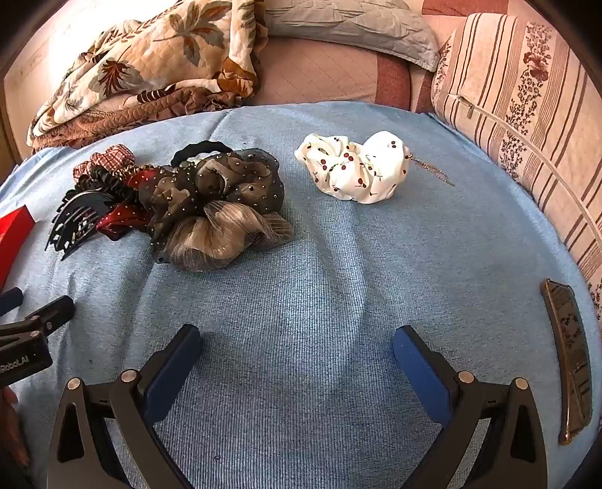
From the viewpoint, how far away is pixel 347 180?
14.0 centimetres

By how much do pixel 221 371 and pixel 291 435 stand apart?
4.4 cm

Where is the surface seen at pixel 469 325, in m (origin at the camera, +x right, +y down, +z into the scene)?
(0.107, 0.041, 0.109)

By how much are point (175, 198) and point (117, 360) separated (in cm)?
10.2

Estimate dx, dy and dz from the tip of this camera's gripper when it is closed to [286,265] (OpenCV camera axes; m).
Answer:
(-0.007, -0.033, 0.006)

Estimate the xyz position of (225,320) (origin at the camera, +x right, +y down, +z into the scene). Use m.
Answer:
(-0.037, 0.031, 0.113)

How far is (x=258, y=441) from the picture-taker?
76 mm

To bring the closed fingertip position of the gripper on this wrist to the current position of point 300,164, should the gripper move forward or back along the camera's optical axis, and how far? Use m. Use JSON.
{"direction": "forward", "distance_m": 0.076}

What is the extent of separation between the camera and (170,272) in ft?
0.43

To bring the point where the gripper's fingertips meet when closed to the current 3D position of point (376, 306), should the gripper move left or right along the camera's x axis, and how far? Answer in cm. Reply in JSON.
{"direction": "right", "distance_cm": 4.2}

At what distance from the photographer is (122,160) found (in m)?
0.19

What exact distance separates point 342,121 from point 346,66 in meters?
0.20

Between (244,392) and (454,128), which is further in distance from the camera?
(454,128)

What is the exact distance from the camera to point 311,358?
0.334ft

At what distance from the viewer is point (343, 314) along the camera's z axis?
116mm

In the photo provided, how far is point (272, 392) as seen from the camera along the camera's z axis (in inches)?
3.59

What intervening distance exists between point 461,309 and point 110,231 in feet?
0.81

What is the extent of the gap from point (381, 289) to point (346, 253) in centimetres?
3.1

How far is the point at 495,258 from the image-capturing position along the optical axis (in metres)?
0.14

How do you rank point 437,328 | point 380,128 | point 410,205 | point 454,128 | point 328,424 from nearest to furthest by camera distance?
point 328,424, point 437,328, point 410,205, point 380,128, point 454,128

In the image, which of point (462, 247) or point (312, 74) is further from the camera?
point (312, 74)

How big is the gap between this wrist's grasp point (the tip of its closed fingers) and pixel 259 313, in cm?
2.6

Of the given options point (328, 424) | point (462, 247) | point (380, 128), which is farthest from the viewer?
point (380, 128)

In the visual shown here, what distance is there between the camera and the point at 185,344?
8.6 centimetres

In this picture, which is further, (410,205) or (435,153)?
(435,153)

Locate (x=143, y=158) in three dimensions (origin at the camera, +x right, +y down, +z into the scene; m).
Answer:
(-0.195, -0.128, 0.225)

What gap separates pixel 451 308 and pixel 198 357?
14.5cm
